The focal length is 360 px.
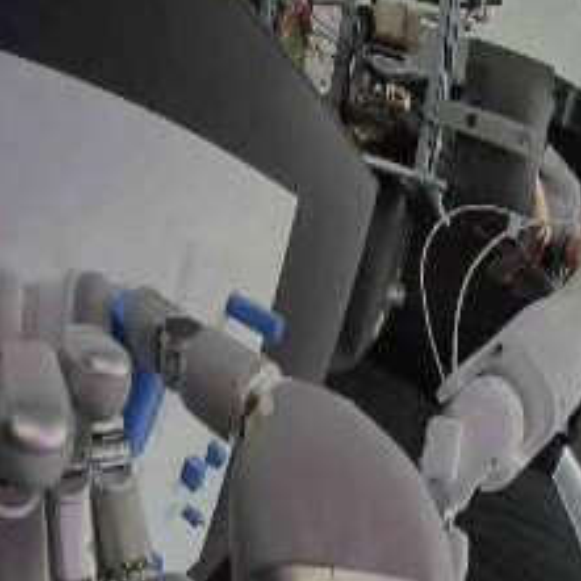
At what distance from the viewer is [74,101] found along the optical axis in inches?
4.54

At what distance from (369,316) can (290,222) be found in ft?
4.241

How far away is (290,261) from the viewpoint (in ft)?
1.245

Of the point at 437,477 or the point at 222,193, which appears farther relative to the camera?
the point at 437,477

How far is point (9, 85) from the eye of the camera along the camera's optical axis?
8.9 centimetres

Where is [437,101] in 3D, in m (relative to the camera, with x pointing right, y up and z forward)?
(0.534, 0.520, 1.188)

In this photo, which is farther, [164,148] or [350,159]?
[350,159]

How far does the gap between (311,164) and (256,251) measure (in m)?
0.118

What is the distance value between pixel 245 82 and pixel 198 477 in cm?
23.8

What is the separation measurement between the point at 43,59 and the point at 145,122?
5.7cm

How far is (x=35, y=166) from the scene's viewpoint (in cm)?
10.5

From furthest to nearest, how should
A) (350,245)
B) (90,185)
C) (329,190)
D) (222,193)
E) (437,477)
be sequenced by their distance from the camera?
(350,245), (329,190), (437,477), (222,193), (90,185)

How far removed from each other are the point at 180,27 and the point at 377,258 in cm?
147.6

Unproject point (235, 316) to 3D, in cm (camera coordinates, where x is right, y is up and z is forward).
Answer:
(-3.9, -1.5, 25.3)

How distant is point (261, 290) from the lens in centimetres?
32.1

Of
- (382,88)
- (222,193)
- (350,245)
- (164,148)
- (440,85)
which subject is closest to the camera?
(164,148)

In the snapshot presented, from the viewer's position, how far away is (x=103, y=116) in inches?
5.12

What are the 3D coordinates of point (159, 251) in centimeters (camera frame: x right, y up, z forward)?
(-6.9, 1.8, 18.1)

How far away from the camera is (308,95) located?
0.318m

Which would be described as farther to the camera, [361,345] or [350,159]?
[361,345]

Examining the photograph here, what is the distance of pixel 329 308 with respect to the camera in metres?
0.626

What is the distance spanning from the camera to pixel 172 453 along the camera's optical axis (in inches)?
9.76

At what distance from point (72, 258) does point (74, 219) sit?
0.014m
